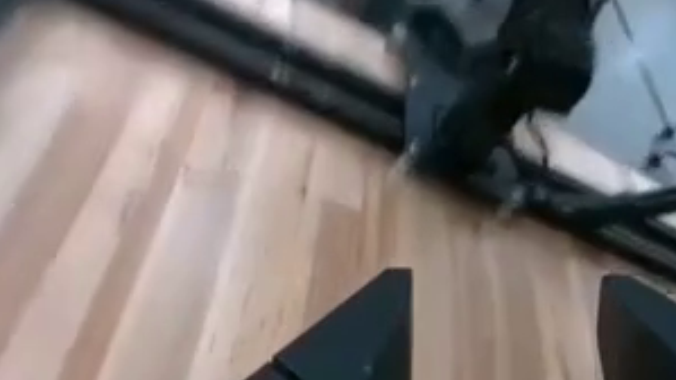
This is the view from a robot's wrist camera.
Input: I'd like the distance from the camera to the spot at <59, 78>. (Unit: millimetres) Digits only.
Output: 526
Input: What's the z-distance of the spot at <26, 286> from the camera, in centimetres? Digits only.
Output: 40.9
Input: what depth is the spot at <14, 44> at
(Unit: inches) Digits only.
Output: 20.8
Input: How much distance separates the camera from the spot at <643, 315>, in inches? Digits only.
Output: 3.3
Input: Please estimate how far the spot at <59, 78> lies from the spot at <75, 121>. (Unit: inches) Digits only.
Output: 1.6
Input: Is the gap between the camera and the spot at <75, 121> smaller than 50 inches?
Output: Yes.
